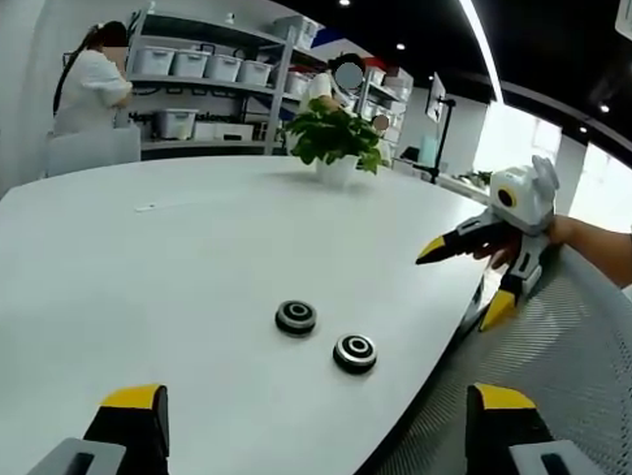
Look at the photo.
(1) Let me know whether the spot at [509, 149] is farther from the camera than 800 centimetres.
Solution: no
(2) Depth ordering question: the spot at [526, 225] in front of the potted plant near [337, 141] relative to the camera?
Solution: yes
